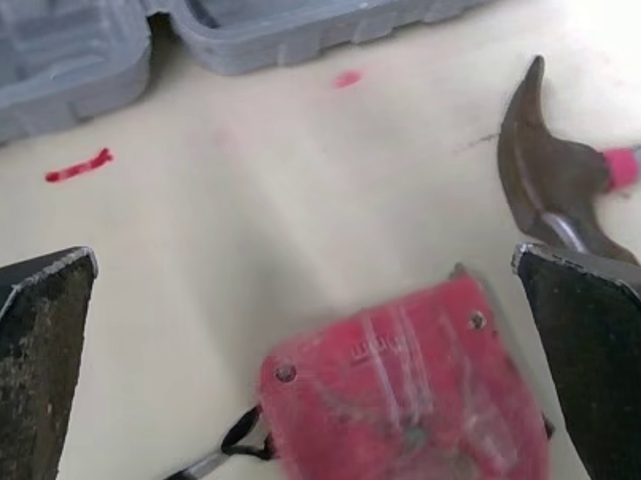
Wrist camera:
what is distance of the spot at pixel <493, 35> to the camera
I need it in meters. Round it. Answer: roughly 0.20 m
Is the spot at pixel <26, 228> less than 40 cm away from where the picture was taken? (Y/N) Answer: Y
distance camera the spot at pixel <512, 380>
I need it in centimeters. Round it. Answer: roughly 14 cm
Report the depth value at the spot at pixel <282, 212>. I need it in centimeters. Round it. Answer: roughly 17 cm
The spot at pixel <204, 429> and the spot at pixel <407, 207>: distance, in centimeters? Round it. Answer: roughly 8 cm
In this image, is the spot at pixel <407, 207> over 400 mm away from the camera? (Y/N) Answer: N
